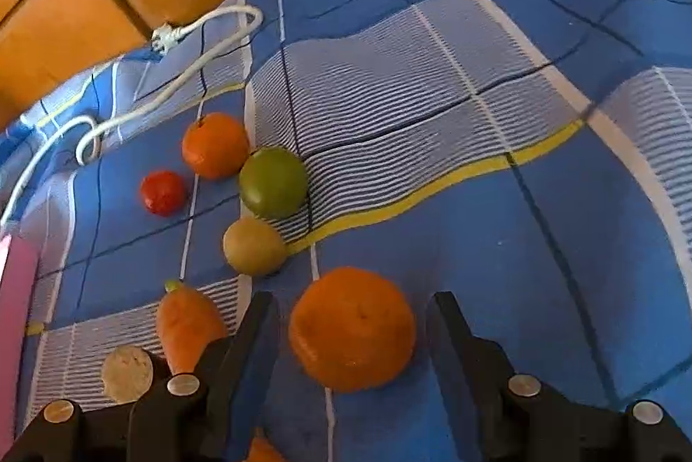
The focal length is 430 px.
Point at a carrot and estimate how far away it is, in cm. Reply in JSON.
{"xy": [188, 319], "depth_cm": 15.7}
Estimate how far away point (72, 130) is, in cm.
41.3
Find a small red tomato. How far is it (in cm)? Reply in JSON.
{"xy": [164, 193], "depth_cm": 23.7}
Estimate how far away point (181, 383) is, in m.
0.076
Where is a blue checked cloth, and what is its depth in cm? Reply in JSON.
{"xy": [627, 113], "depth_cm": 14.0}
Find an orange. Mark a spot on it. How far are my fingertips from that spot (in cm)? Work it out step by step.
Where the fingertips would meet: pixel (355, 306), depth ≈ 12.9 cm
Orange: pixel (351, 329), depth ≈ 12.6 cm
Ahead = object depth - fingertip depth = 12.6 - 12.9 = -0.3 cm
Right of the fingertips ≈ -0.1 cm
Down from the fingertips ≈ 0.6 cm
Straight-line distance = √(ahead² + right² + down²) = √((-0.3)² + (-0.1)² + 0.6²) = 0.7 cm
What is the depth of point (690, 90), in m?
0.139
